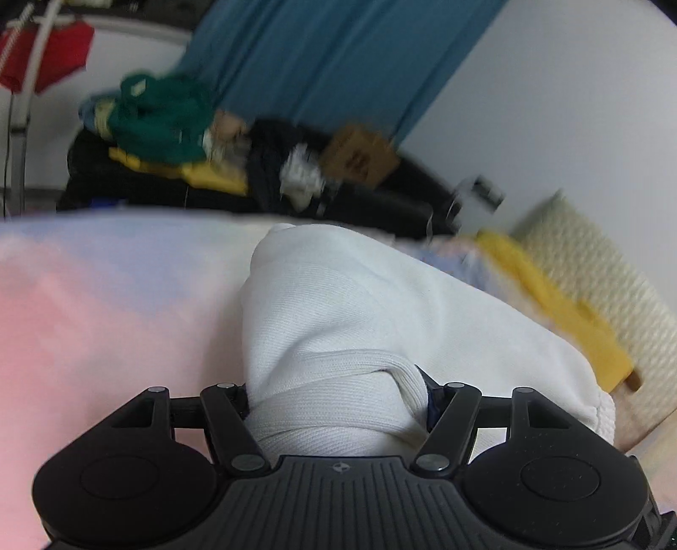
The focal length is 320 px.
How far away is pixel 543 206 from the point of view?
4.074ft

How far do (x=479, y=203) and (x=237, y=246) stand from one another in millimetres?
1428

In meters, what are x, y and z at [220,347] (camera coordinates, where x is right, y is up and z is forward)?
(-0.128, -0.059, 0.305)

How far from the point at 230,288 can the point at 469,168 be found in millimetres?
1550

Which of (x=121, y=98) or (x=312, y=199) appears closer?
(x=121, y=98)

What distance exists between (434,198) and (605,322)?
1007mm

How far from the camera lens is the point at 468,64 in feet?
4.611

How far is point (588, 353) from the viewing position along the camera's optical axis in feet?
2.636

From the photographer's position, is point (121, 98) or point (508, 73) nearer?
point (121, 98)

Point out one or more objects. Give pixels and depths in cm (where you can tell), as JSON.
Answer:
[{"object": "pillow", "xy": [593, 271], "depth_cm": 100.0}, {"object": "bed", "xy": [106, 305], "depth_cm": 24.8}, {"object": "curtain", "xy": [330, 55], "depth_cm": 116.0}, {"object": "bunched garment", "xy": [360, 322]}, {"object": "cardboard box", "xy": [360, 155], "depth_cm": 140.1}]

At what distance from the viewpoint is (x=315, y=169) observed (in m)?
1.358

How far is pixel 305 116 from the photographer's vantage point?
1367mm

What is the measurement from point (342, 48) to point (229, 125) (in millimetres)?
648

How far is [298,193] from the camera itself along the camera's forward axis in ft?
3.622

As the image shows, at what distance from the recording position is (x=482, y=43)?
4.310 feet

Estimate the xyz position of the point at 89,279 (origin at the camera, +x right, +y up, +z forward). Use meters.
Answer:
(-0.264, 0.013, 0.248)

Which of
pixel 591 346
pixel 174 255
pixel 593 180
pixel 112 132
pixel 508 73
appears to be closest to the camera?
pixel 174 255

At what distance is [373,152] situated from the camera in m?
1.415
